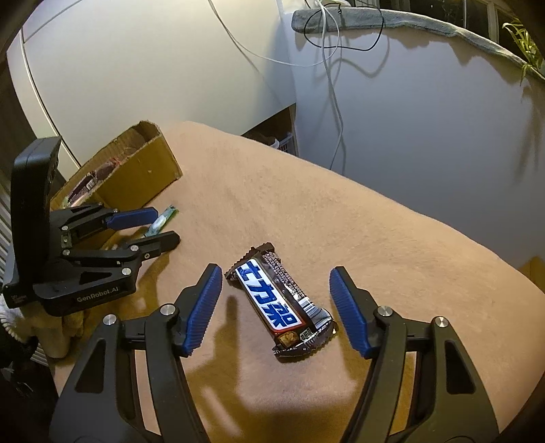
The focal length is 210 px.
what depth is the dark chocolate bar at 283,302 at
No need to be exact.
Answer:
approx. 11 cm
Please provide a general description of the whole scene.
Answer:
A wrapped bar with a brown, blue and white wrapper lies on a tan tabletop, between the blue-tipped fingers of a black gripper. Another black gripper and a cardboard box are visible on the left. Pale partitions and loose cables stand behind the table.
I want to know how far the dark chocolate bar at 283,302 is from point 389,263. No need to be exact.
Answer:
approx. 8 cm
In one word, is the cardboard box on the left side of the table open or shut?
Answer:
Open
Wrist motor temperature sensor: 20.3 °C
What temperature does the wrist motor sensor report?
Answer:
The wrist motor sensor reports 20.3 °C.
